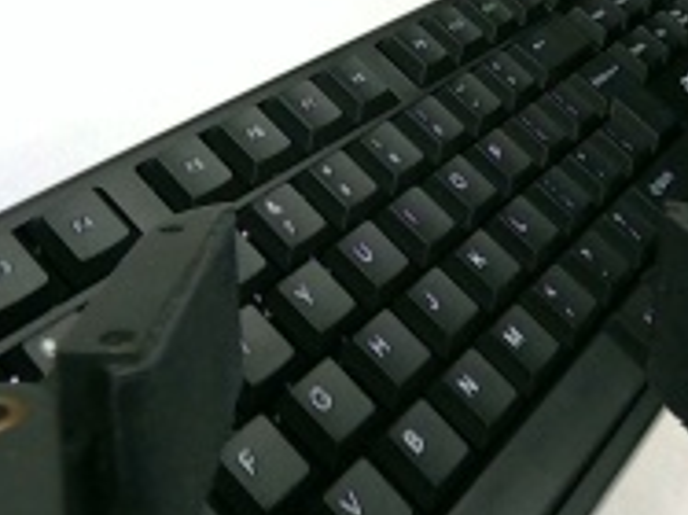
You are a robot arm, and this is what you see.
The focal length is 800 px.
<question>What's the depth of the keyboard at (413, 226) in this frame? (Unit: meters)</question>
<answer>Estimated at 0.192 meters.</answer>
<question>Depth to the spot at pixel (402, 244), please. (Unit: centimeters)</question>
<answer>Roughly 19.2 centimeters.</answer>
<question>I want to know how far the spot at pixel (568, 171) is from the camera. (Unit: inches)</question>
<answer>8.8 inches.</answer>
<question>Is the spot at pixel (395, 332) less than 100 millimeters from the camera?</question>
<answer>No.</answer>
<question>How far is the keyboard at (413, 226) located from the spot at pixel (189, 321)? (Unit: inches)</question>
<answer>roughly 4.6 inches</answer>
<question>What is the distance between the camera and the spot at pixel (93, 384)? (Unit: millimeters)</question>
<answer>I'd say 69 millimeters.</answer>
